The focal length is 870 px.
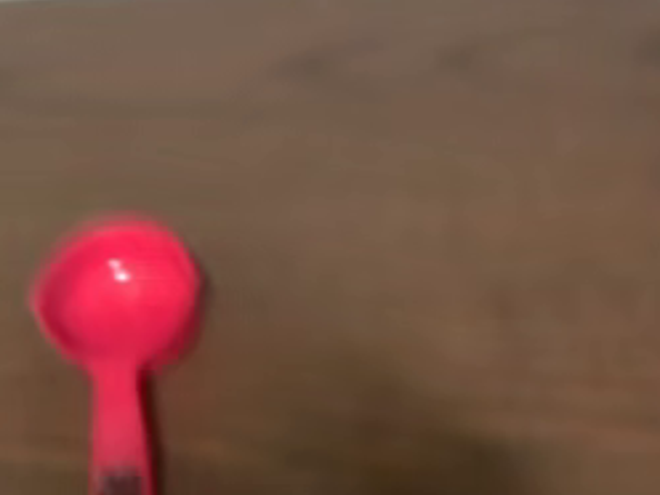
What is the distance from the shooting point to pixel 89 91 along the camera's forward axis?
48.2cm

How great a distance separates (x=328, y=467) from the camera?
31.8 centimetres

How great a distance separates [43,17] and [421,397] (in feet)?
1.162

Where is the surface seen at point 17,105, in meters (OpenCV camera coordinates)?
(-0.174, -0.079, 0.478)

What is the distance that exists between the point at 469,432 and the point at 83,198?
221 millimetres

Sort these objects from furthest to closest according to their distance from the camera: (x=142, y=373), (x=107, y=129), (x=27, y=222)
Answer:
(x=107, y=129), (x=27, y=222), (x=142, y=373)

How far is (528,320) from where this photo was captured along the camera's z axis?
1.176 ft

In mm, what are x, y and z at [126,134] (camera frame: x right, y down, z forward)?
(-107, -59, 455)

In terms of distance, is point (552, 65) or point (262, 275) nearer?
point (262, 275)

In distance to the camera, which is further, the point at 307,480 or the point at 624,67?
the point at 624,67

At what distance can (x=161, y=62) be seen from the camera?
0.498m

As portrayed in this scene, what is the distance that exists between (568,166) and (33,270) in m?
0.257

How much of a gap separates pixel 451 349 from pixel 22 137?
0.258 m

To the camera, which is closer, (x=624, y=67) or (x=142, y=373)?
(x=142, y=373)

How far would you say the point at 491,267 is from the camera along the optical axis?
379 mm

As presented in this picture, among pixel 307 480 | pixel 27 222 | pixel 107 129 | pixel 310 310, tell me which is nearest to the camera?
pixel 307 480

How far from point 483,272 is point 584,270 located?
43 millimetres

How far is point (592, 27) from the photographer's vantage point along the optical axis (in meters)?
0.498

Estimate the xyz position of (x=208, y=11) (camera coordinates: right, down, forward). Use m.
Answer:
(-0.074, -0.143, 0.530)

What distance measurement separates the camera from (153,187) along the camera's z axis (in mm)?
426

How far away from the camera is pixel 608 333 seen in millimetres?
352

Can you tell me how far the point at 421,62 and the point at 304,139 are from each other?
8.8 cm

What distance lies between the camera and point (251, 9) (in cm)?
53.0
